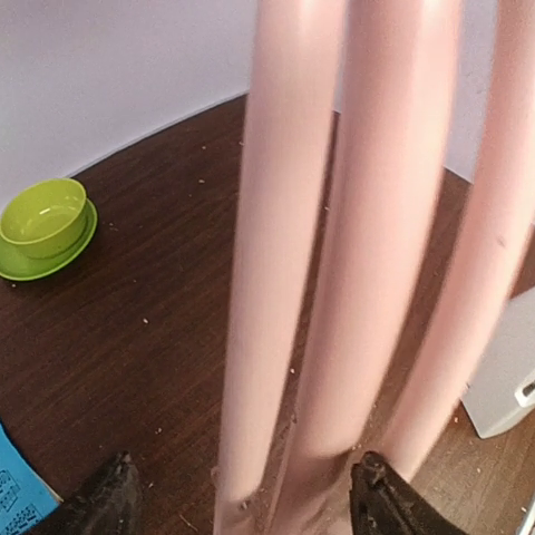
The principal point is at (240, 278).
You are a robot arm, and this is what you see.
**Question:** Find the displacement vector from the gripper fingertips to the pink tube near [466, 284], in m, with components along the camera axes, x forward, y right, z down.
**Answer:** (-0.039, 0.036, -0.052)

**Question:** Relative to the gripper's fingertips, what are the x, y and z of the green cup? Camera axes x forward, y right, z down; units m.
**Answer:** (0.336, -0.254, -0.125)

